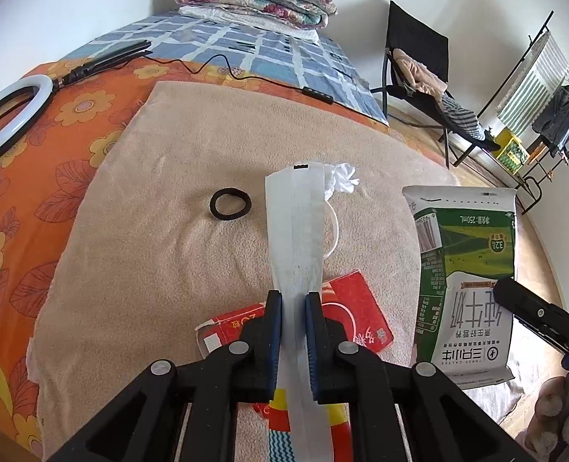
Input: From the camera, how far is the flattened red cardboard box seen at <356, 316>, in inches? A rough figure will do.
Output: about 7 in
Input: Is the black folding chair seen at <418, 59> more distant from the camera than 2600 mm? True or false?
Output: false
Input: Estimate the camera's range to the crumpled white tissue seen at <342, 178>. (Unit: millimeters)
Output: about 234 mm
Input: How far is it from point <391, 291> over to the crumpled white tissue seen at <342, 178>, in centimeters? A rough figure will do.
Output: about 13 cm
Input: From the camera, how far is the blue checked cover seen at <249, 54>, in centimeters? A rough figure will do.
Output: about 57 cm
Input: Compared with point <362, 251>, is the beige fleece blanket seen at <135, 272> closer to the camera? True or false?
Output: true
